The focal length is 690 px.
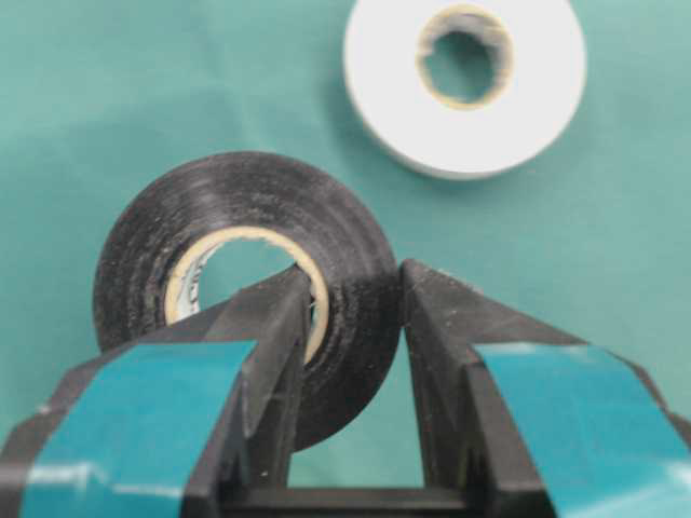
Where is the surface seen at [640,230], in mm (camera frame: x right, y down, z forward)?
(109, -9, 244)

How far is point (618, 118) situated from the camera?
24.6 centimetres

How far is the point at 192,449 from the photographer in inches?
2.75

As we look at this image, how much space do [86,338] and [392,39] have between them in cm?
14.8

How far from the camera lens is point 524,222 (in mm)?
244

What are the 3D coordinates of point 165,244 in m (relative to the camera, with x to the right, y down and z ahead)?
(-0.038, -0.002, 0.156)

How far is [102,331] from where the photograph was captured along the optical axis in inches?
6.29

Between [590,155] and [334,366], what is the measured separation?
0.141 metres

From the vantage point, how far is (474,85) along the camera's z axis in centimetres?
24.7

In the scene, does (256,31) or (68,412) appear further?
(256,31)

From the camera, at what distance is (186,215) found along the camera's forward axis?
0.156m

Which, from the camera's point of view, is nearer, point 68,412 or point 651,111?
point 68,412

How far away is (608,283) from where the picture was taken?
0.243 meters

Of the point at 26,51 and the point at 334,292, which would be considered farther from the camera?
the point at 26,51

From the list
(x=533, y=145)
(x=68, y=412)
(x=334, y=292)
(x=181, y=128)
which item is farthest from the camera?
(x=181, y=128)

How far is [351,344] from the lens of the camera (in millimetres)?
156

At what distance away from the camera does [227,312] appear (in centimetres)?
11.1

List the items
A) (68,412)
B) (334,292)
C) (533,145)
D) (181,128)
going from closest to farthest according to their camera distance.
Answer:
(68,412)
(334,292)
(533,145)
(181,128)

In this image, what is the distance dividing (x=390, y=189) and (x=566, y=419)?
0.578 ft

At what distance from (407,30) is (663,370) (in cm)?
14.8

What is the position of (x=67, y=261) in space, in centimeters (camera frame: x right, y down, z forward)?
(-9.5, 0.3, 24.4)

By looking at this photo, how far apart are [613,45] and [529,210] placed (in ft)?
0.222

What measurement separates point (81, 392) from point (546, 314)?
0.635 ft
